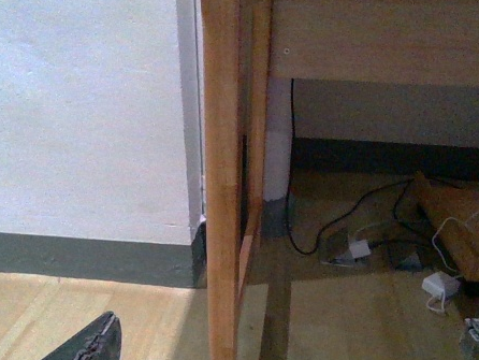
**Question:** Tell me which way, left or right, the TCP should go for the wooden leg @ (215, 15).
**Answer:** left

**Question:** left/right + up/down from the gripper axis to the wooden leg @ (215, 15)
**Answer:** Move 0.043 meters left and 0.053 meters up.

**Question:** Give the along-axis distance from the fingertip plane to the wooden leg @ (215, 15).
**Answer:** 0.377 meters from the fingertips.

